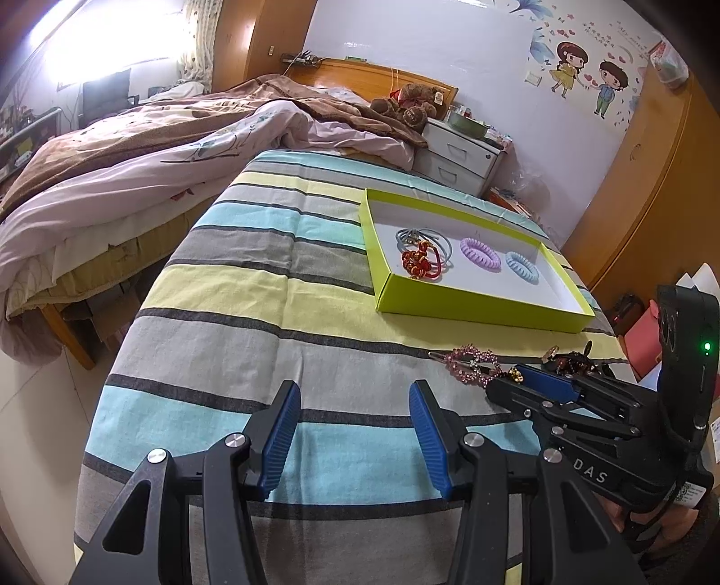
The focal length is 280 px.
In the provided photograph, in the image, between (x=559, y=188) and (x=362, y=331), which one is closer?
(x=362, y=331)

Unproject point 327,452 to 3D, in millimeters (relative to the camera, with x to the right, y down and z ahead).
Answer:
(-15, 68, 125)

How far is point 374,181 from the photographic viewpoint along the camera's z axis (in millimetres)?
378

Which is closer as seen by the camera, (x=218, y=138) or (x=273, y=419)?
(x=273, y=419)

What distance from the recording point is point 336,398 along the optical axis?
0.483 feet

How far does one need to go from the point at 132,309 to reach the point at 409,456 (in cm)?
74.0

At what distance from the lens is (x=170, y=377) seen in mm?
122

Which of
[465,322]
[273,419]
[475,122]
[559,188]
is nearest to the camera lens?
[273,419]

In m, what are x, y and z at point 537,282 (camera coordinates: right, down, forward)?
(0.239, -0.043, 0.310)

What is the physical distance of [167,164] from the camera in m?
0.396

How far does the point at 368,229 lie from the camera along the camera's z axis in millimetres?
236

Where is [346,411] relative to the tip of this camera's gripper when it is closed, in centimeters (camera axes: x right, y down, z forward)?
(-0.6, 1.8, 1.3)

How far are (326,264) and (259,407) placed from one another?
0.127m

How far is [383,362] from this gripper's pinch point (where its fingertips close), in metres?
0.045

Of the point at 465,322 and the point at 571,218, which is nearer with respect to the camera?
the point at 465,322

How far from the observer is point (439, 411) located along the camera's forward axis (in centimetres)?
9.4

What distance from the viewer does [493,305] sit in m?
0.203

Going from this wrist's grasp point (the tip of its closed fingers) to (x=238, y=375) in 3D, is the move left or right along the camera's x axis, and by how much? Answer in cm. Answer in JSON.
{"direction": "left", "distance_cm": 6.3}

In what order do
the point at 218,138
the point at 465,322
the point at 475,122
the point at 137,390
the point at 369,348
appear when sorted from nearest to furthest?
the point at 137,390 → the point at 369,348 → the point at 465,322 → the point at 218,138 → the point at 475,122

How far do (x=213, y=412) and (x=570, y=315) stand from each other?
1.050 ft

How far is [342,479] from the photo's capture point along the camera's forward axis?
0.385 ft

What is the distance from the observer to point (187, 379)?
0.410ft

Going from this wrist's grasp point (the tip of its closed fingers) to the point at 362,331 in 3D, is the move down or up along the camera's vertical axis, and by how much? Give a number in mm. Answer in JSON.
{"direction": "up", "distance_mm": 24}

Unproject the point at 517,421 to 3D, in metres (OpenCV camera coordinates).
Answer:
(0.115, 0.076, 0.164)

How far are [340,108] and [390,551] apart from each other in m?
1.515

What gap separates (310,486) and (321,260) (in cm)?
16.6

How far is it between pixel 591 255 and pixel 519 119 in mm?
962
